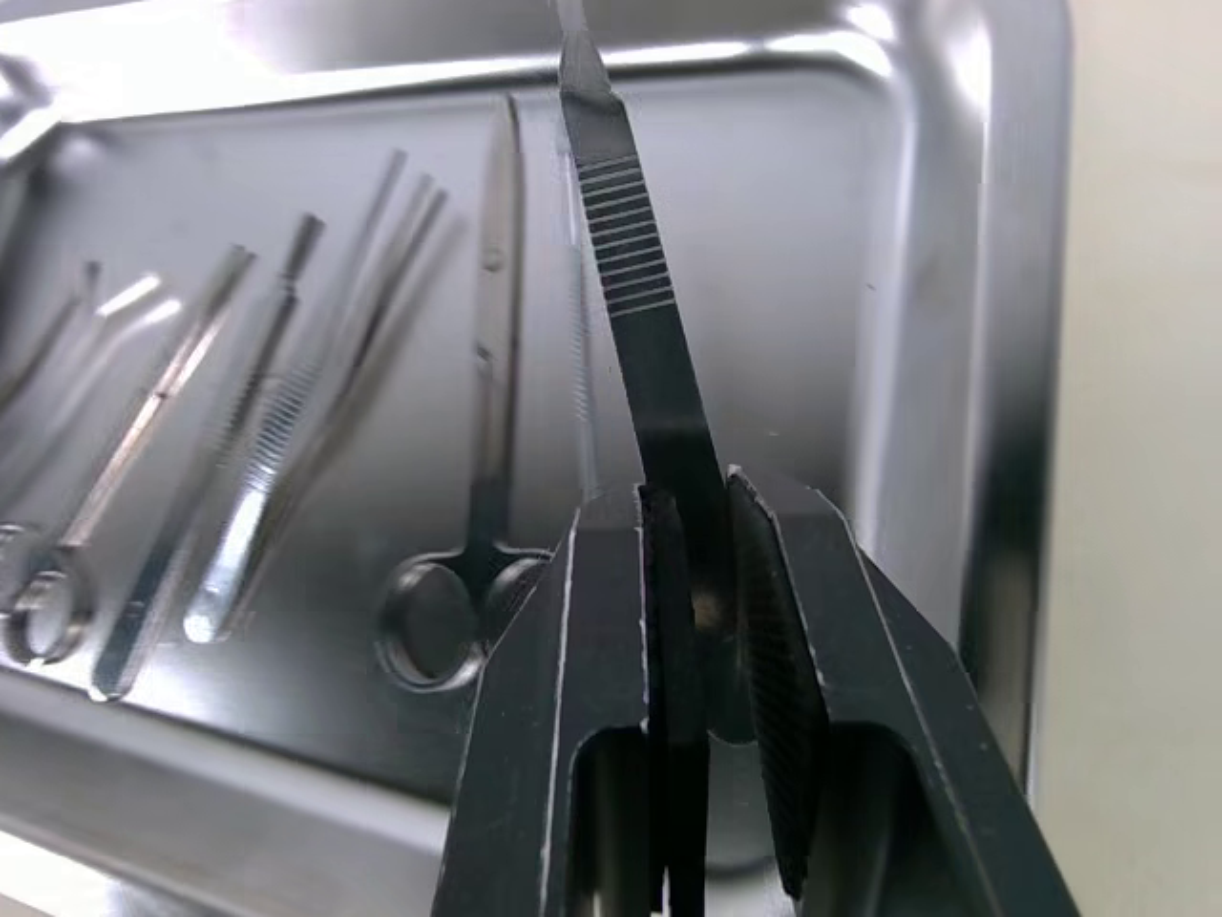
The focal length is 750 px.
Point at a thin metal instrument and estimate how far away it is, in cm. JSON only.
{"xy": [155, 593], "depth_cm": 14.7}
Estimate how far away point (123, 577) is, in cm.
15.2
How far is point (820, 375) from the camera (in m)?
0.122
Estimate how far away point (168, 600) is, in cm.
14.5
